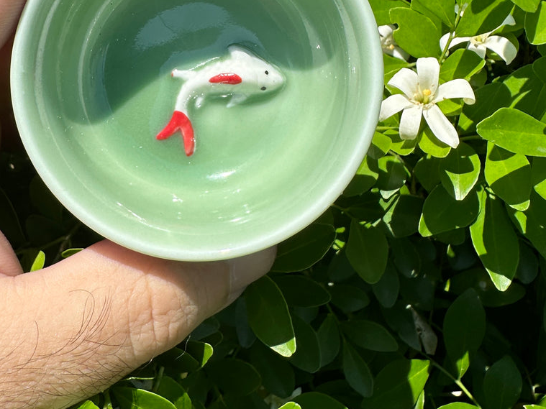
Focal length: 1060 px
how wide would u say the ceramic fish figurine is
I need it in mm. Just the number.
9
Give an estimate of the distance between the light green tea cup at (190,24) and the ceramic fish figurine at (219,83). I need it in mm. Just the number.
13
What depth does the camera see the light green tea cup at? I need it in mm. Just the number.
192
